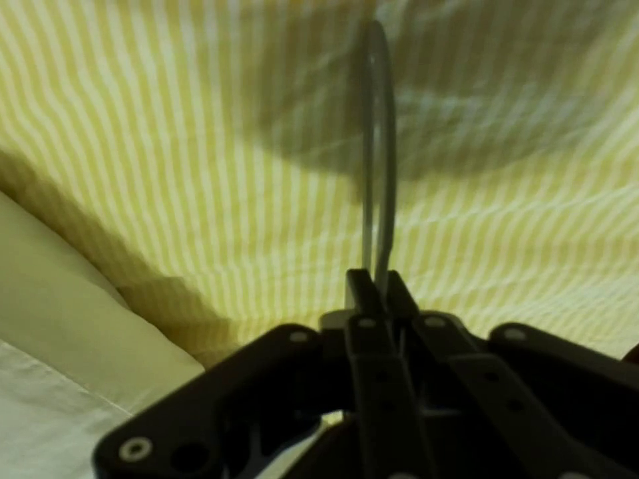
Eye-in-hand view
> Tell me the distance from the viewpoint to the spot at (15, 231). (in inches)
Approximately 8.2 inches.
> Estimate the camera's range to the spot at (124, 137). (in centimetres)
Approximately 19.2 centimetres.
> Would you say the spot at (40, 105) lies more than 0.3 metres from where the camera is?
No.
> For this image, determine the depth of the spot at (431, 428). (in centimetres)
Approximately 9.3 centimetres.
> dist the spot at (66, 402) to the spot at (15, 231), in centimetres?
Approximately 7.8 centimetres.
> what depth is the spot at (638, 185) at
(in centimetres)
Approximately 21.3 centimetres.
